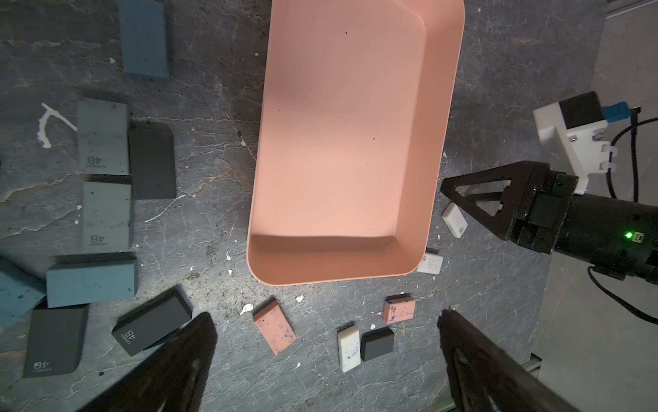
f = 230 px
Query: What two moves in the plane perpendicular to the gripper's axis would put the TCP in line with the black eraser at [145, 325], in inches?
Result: left: 5.4 in, then down: 2.7 in
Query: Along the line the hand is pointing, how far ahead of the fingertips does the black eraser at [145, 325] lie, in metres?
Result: 0.050 m
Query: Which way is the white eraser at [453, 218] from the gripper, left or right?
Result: right
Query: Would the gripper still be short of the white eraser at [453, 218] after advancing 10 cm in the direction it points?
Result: yes
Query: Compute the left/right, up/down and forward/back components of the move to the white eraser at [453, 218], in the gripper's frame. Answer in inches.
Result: right: 6.8 in, then down: 3.1 in, then forward: 8.2 in
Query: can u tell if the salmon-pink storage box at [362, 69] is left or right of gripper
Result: right
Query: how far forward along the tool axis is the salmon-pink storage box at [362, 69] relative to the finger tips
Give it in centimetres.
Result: 19.0 cm
